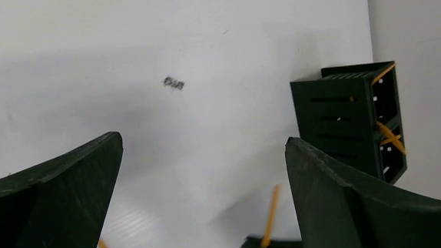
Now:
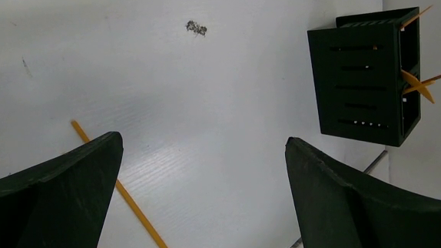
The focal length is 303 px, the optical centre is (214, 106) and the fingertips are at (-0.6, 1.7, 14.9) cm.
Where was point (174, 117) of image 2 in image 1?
[150, 165]
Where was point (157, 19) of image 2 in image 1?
[134, 76]
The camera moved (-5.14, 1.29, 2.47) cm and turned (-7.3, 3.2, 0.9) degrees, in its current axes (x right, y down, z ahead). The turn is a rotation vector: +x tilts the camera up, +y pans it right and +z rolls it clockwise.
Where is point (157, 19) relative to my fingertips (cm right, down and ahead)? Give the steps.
Same point in image 1: (134, 76)
Lens distortion: small
Without the rotation = (134, 76) rotated by (7.3, -3.2, -0.9) degrees = (113, 37)
Shift in x = 113 − 157 = -44 px
Pixels from centre = 113 − 214 = -101 px
Depth = (focal length × move right − pixels from centre × move ahead) / shift = (303 × (-5.14) − (-101) × 2.47) / (-44) = (-1557.42 − (-249.47)) / (-44) = -1307.95 / (-44) = 29.7 cm
Right of the camera = (x − centre x) × depth / focal length = (157 − 214) × 29.7 / 303 = -5.6 cm
Down from the camera = (y − centre y) × depth / focal length = (19 − 106) × 29.7 / 303 = -8.5 cm
Offset = (right, down, depth) − fingertips = (-5.6, -8.5, 29.7) − (-0.6, 1.7, 14.9) = (-5.0, -10.2, 14.8) cm
Would closing now pinch that exact spot? no
